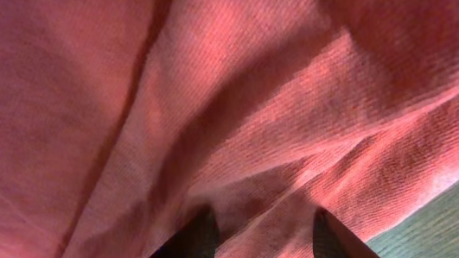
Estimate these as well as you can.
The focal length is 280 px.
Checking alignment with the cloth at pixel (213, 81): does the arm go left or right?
Left, that's it.
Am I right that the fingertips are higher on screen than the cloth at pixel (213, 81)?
No.
